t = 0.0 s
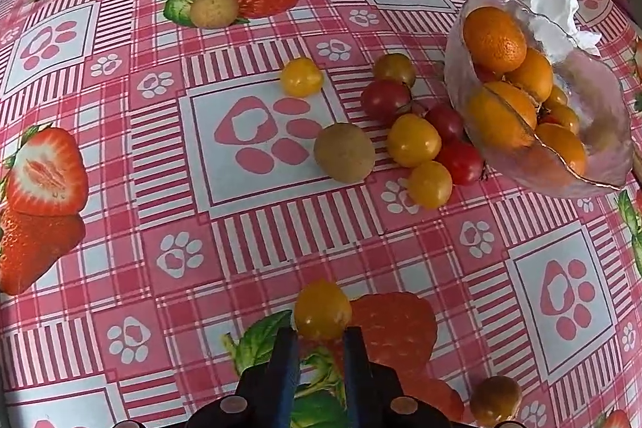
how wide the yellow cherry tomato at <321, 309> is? Something like 0.8in.
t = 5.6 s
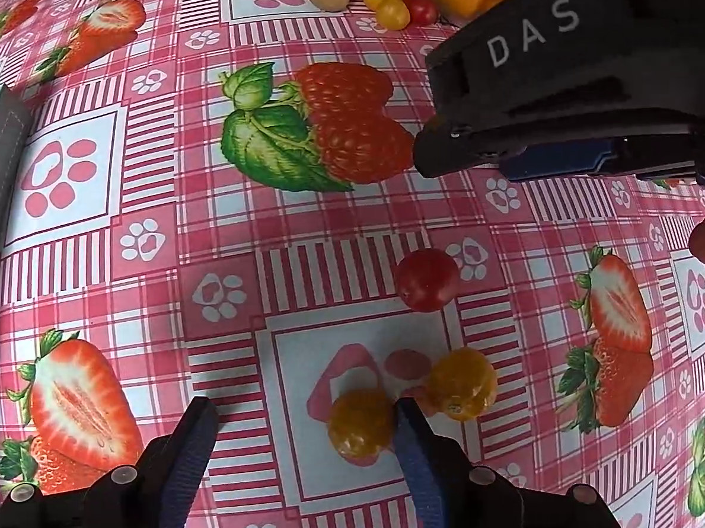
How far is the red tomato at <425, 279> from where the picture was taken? Depth: 4.6in.
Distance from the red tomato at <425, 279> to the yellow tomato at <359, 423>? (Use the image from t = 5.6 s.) ~2.1in
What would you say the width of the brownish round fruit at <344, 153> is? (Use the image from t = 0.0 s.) Around 1.0in across.
